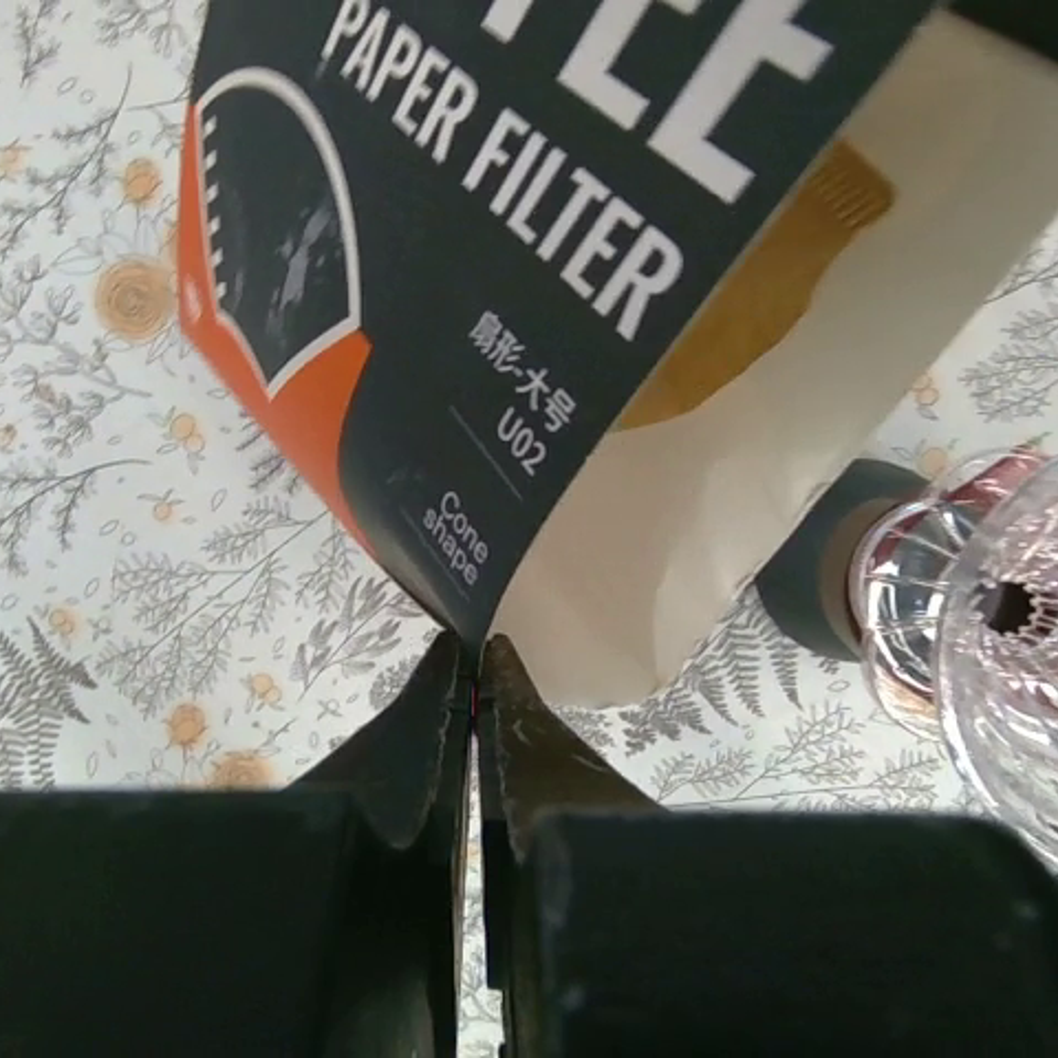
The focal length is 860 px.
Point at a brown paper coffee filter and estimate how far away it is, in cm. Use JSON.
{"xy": [757, 307], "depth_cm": 13.3}
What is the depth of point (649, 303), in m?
0.090
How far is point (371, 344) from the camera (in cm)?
12.7
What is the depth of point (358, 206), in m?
0.127
